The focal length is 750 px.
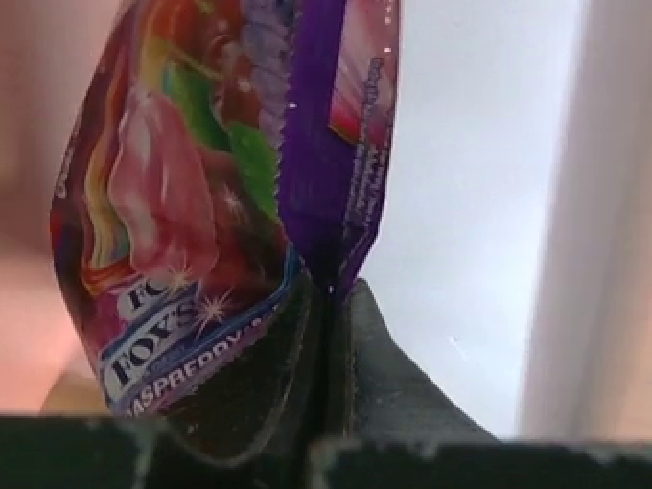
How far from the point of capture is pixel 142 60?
148 millimetres

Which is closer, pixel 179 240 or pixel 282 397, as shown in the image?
pixel 282 397

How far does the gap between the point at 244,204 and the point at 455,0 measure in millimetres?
463

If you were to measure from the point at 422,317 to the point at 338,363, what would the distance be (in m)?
0.520

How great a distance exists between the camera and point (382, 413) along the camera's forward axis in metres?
0.081

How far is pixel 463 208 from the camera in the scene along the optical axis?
0.583m

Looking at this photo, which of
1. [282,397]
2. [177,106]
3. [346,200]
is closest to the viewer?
[282,397]

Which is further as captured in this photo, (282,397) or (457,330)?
(457,330)

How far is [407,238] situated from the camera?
0.598 metres

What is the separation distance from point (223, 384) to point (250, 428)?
0.052ft

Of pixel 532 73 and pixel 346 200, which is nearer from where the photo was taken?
pixel 346 200

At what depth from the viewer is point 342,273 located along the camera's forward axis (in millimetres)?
123

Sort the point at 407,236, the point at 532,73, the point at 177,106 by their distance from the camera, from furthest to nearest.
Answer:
the point at 407,236
the point at 532,73
the point at 177,106

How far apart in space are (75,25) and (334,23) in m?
0.147

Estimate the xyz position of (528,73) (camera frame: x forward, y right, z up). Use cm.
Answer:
(55.0, 15.2, 12.8)

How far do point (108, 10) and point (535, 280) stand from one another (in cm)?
42.8

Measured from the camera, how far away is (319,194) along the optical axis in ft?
0.379

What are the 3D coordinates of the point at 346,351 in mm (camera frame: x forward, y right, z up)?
(102, 3, -14)

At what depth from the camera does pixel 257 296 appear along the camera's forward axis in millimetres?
136

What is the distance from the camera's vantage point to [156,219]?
14.9 centimetres

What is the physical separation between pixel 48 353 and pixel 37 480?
0.741 feet

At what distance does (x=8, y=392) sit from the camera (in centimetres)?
22.8

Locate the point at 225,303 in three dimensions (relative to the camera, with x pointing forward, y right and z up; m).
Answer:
(0.140, -0.018, -0.011)
